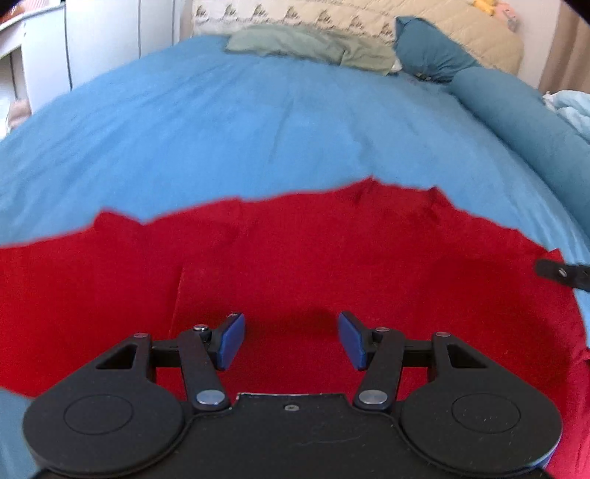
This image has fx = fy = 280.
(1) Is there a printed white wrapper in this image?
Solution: No.
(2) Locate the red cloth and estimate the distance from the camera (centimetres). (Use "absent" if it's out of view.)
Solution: x=295, y=258, 18.9 centimeters
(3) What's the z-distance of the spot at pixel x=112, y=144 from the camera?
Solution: 26.4 centimeters or so.
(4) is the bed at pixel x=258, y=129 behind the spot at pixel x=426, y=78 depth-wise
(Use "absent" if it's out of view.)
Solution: No.
